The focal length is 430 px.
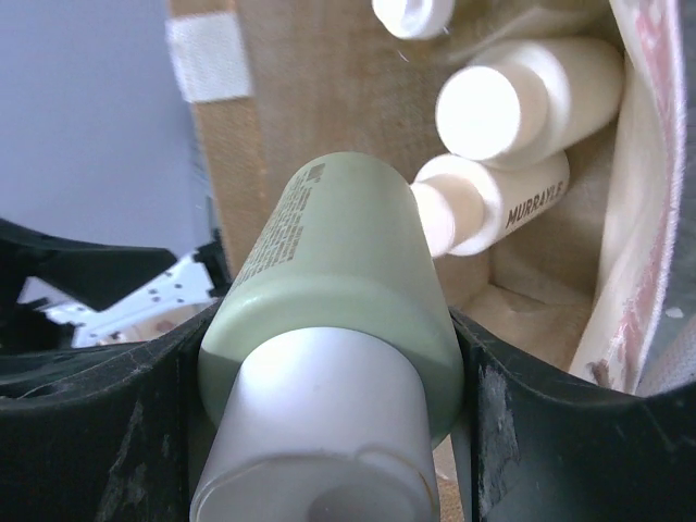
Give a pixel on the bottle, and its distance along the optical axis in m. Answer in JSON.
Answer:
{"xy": [337, 272], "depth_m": 0.098}

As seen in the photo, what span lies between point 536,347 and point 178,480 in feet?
0.849

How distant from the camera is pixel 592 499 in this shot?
5.2 centimetres

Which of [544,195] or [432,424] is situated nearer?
[432,424]

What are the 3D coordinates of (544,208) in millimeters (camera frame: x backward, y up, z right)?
(-323, 38, 143)

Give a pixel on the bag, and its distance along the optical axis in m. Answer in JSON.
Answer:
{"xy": [305, 87], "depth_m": 0.247}

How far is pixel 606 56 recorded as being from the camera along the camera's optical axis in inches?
10.79

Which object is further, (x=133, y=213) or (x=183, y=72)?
(x=133, y=213)

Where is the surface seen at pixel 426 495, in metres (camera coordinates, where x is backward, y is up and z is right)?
(-0.077, -0.043, 0.013)

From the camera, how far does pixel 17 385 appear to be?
19.9cm

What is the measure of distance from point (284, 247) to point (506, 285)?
0.342 m

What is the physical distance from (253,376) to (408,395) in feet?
0.108

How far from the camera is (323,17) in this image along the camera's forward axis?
0.237 meters

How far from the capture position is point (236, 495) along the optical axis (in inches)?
2.88

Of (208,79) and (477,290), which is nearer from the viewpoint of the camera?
(208,79)

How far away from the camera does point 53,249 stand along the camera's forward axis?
280 millimetres

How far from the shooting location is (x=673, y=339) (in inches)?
4.70

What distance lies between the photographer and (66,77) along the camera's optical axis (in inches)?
22.49

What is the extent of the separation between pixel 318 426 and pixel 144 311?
0.491m
